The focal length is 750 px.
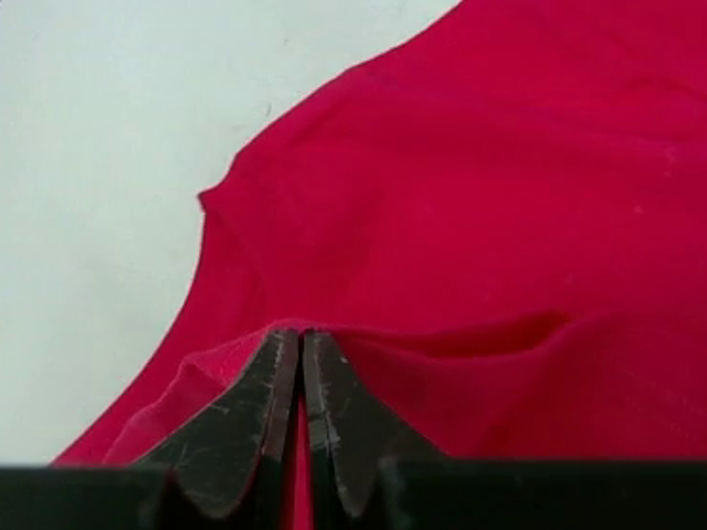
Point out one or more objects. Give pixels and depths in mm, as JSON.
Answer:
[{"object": "crimson cloth", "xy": [611, 168], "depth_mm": 220}]

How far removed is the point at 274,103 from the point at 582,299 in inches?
5.36

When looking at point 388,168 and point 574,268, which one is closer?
point 574,268

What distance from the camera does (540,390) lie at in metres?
0.213

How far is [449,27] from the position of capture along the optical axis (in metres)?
0.252

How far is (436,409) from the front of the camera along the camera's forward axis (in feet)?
0.723

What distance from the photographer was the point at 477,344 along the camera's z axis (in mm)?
225

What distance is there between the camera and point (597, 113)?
0.225 meters

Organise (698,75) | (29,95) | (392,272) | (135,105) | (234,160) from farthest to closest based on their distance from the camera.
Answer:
(29,95), (135,105), (234,160), (392,272), (698,75)

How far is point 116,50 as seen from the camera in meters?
0.331

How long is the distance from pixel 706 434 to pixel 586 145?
85 millimetres

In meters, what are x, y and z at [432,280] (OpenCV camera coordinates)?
(0.024, 0.005, 0.237)

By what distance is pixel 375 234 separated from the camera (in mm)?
249

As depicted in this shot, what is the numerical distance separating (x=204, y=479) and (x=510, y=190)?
0.176 metres

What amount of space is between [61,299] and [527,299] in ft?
0.677

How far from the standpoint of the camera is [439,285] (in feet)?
0.773

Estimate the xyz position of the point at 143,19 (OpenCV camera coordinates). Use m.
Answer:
(-0.094, -0.110, 0.326)

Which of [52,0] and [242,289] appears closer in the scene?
[242,289]
